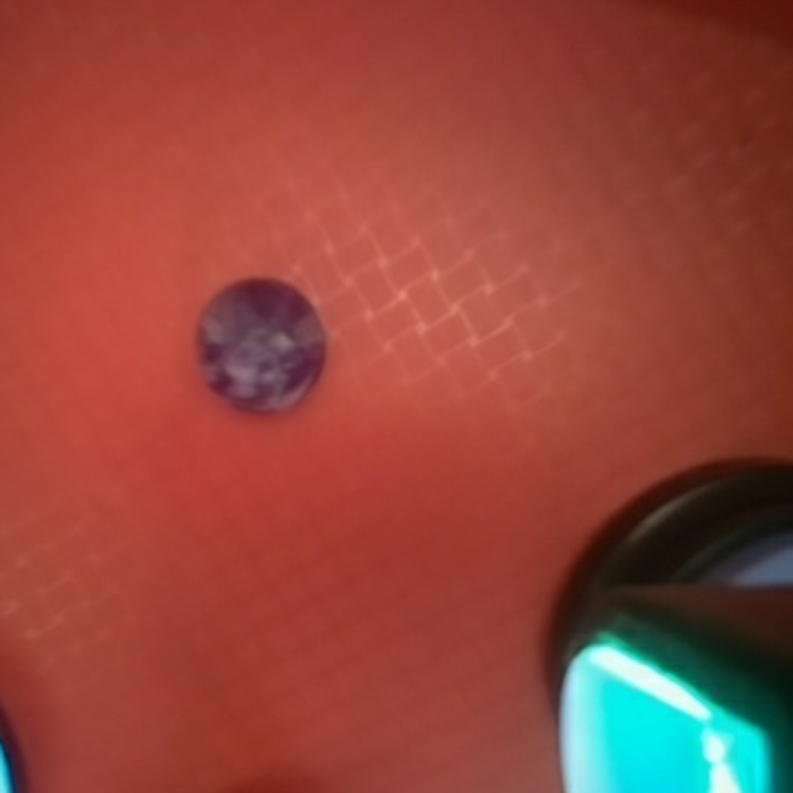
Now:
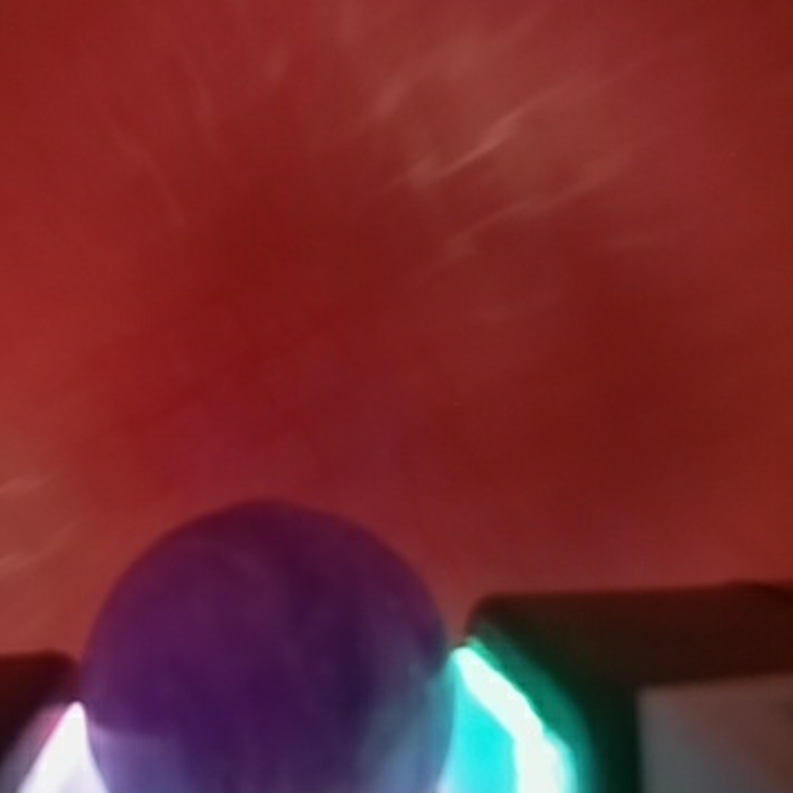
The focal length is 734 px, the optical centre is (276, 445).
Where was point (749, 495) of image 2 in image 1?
[569, 454]
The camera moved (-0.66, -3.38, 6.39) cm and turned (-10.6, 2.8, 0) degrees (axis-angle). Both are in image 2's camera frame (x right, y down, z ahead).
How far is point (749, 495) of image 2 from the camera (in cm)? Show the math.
Same point in image 1: (569, 454)
Lens distortion: too large to triangulate
Depth ≈ 9.3 cm
